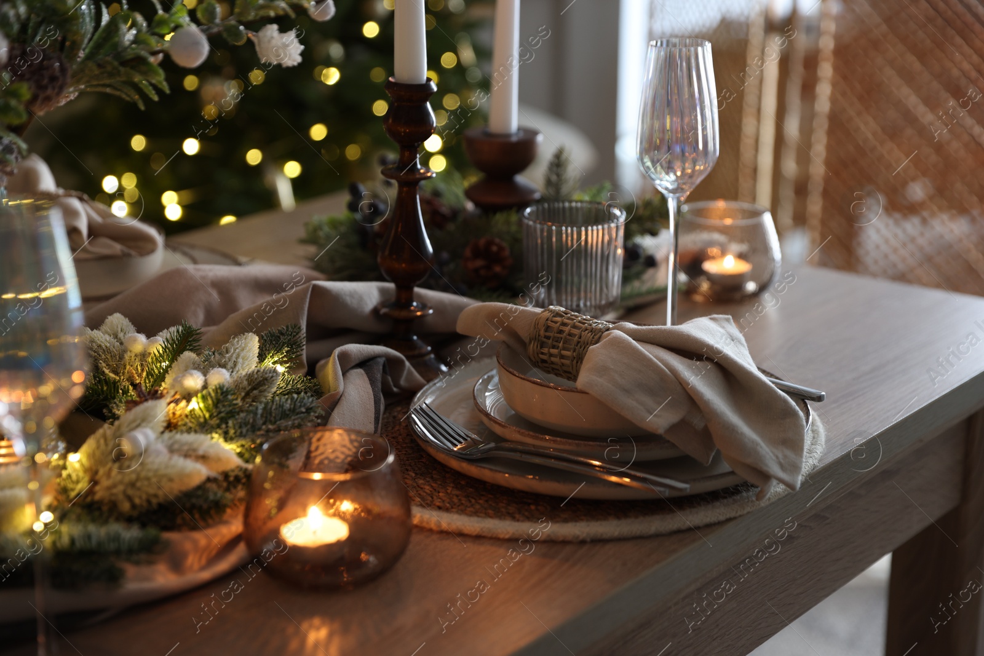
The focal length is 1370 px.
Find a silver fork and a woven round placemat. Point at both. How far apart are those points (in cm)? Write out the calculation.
Silver fork: at (529, 454), depth ≈ 105.1 cm
Woven round placemat: at (568, 516), depth ≈ 103.0 cm
Difference in the image plane ≈ 5.4 cm
Depth difference = 105.1 - 103.0 = 2.1 cm
Straight-line distance = sqrt(difference in the image plane^2 + depth difference^2) = sqrt(5.4^2 + 2.1^2) = 5.8 cm
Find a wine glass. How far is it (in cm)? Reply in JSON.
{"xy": [677, 129], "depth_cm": 124.9}
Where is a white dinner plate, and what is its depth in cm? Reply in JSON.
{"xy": [543, 476], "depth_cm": 104.4}
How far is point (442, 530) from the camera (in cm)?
102.7
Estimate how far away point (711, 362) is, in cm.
105.0
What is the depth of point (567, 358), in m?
1.089
